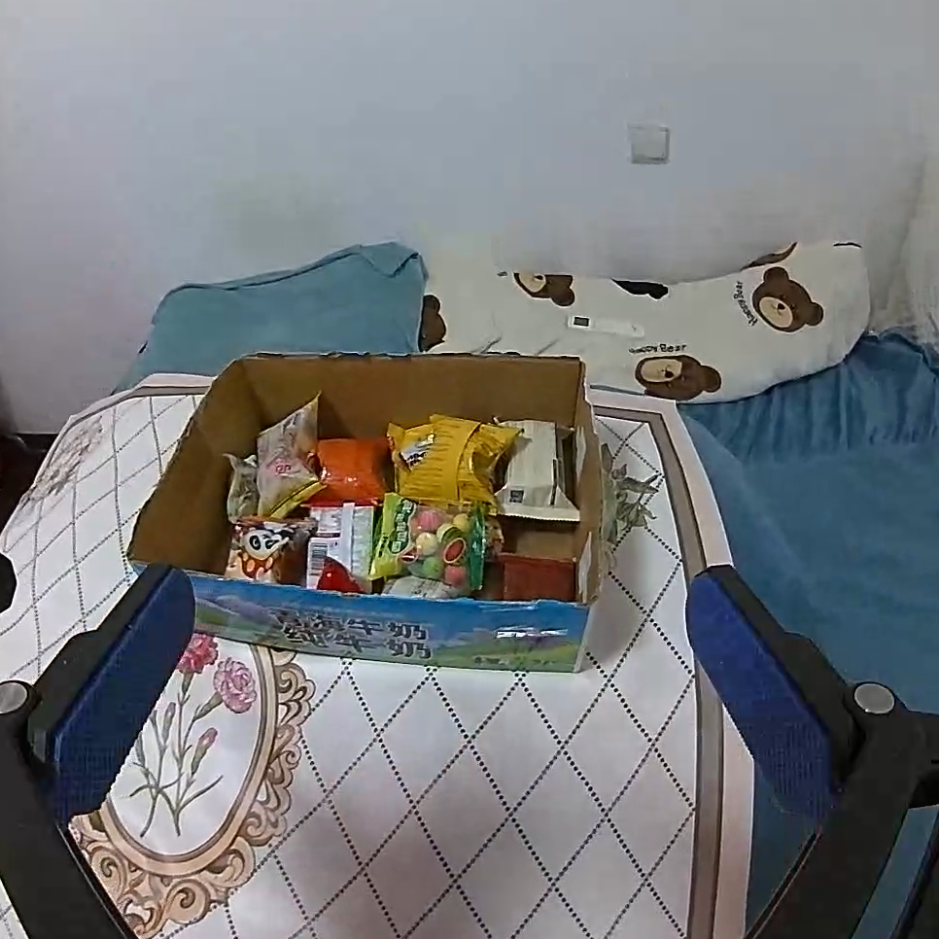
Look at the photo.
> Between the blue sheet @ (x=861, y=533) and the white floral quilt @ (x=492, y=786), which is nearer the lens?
white floral quilt
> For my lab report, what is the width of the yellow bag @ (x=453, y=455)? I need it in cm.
7.6
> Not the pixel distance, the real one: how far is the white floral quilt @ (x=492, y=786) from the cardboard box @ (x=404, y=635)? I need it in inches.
5.0
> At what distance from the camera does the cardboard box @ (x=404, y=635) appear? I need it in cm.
39.1
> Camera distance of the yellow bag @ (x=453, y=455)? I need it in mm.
483
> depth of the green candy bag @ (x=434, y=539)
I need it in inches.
17.8
